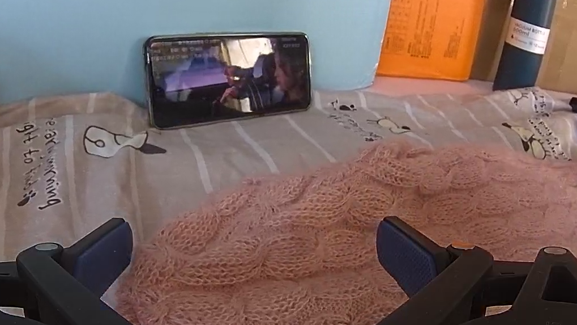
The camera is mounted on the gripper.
### Would the phone make it through a 100 millimeters-wide passage? (Y/N)
Y.

### If I'm looking through this camera, how far away is the pink knit sweater?
190 millimeters.

### The phone located at (202, 79) to the pink knit sweater located at (281, 255), how far?
196 millimeters.

